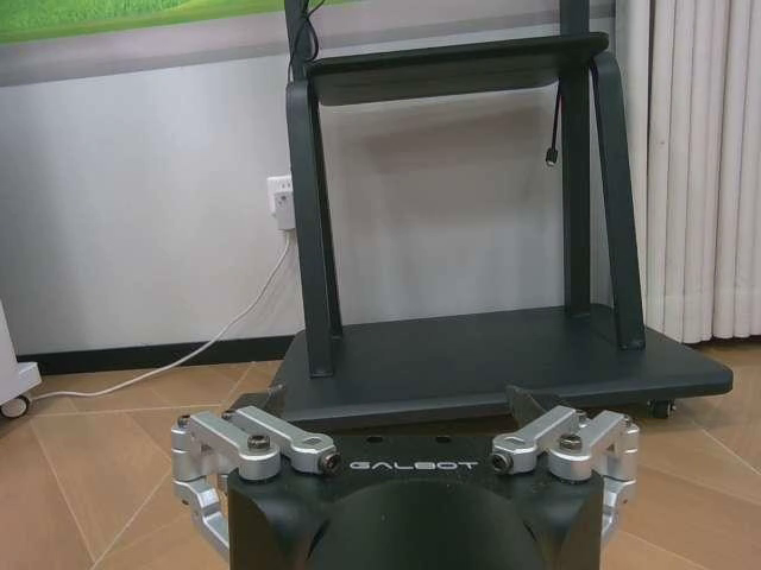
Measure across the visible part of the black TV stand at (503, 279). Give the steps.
Actual size ≈ 55.3 cm
Opposite edges: (503, 42), (503, 409)
Apparent size = 409 − 42 = 367 px
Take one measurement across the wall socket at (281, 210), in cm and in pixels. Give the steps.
Actual size ≈ 12.2 cm
Opposite edges: (279, 176), (283, 230)
Apparent size = √((283 − 279)² + (230 − 176)²) = 54 px
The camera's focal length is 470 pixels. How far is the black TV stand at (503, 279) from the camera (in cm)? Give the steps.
Depth = focal length × actual size ÷ apparent size = 470 × 55.3 ÷ 367 = 70.8 cm
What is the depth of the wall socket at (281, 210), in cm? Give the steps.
Depth = focal length × actual size ÷ apparent size = 470 × 12.2 ÷ 54 = 106.2 cm
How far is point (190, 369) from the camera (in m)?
1.129
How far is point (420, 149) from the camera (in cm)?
103.2
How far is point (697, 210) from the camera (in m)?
0.891
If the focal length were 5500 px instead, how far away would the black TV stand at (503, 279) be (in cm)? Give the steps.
Depth = focal length × actual size ÷ apparent size = 5500 × 55.3 ÷ 367 = 828.7 cm
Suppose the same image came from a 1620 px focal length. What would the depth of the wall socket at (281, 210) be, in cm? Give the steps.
Depth = focal length × actual size ÷ apparent size = 1620 × 12.2 ÷ 54 = 366.0 cm
